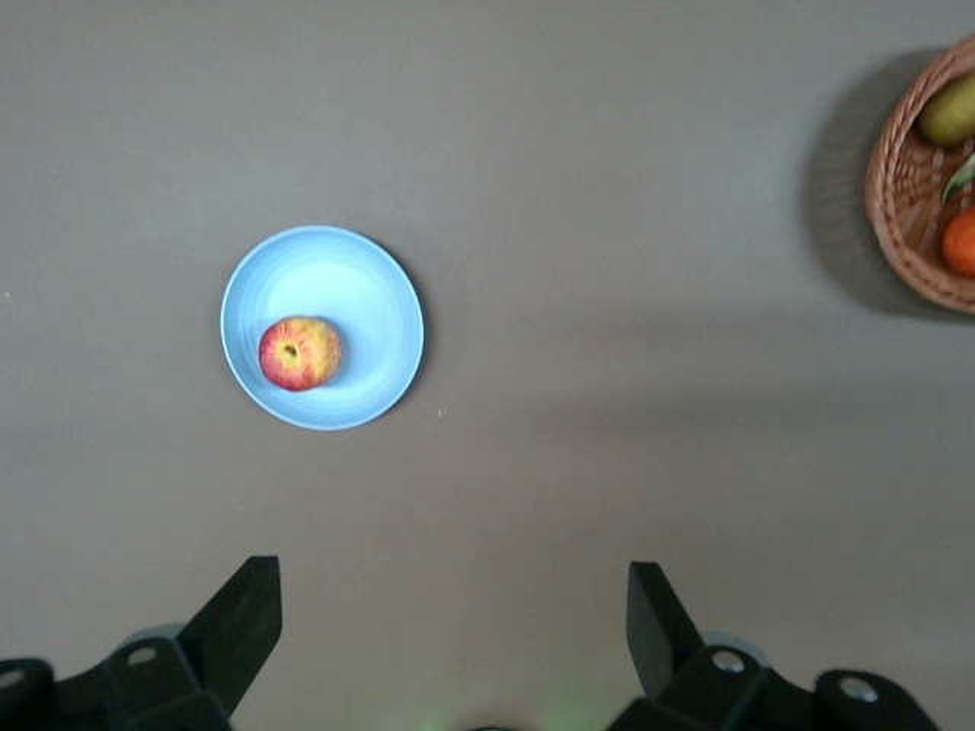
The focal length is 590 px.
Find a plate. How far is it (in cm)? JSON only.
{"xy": [326, 273], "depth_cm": 58.4}
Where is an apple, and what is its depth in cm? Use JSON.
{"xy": [299, 351], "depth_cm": 54.0}
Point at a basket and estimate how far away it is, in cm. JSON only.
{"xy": [908, 174], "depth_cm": 54.0}
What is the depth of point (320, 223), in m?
0.58
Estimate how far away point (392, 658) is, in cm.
67.0
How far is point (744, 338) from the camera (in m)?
0.60
